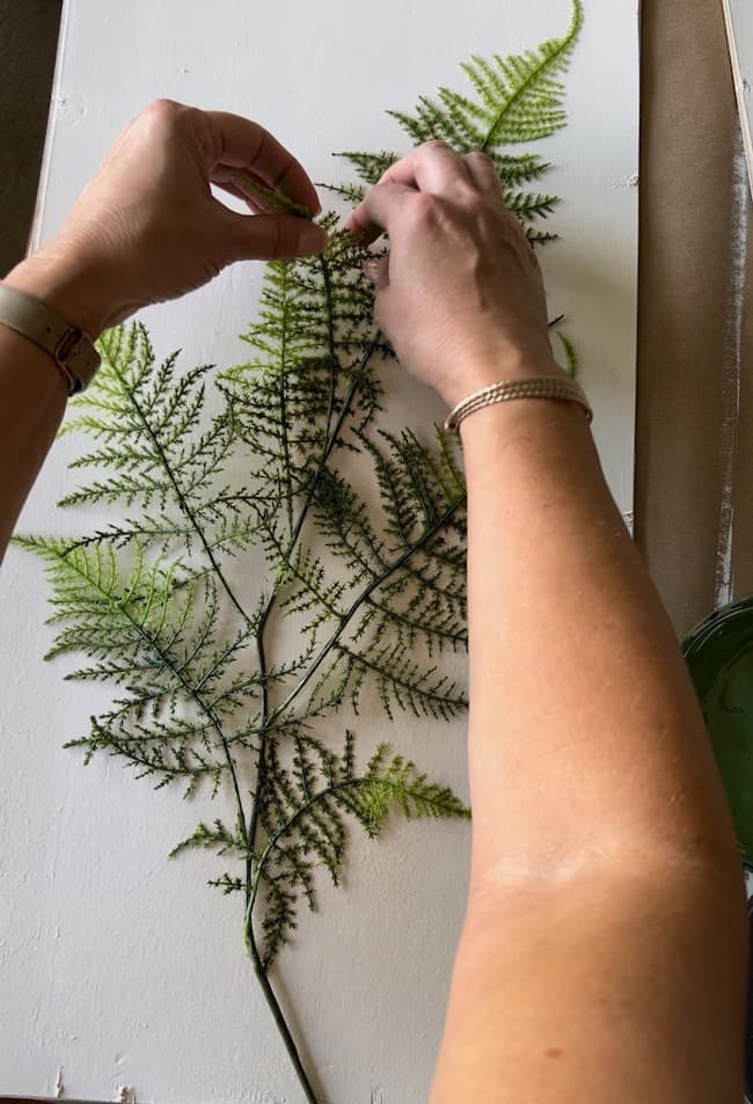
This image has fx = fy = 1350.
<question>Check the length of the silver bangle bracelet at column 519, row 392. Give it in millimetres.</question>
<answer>60</answer>
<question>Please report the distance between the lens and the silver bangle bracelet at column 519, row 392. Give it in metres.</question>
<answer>0.616</answer>
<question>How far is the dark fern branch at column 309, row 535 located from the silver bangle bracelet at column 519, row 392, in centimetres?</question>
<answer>15.5</answer>
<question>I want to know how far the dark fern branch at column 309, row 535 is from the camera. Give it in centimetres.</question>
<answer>71.5</answer>
